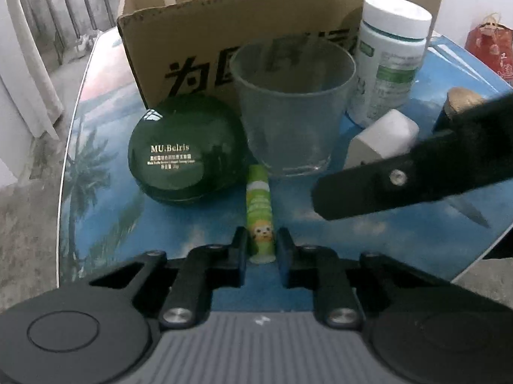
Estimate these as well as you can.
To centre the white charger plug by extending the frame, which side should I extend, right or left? Right
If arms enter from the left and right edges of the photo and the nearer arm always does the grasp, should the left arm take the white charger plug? No
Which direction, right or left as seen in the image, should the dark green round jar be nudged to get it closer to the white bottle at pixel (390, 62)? Right
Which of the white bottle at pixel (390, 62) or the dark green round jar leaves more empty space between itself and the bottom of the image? The white bottle
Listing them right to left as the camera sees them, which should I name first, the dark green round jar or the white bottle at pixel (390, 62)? The white bottle
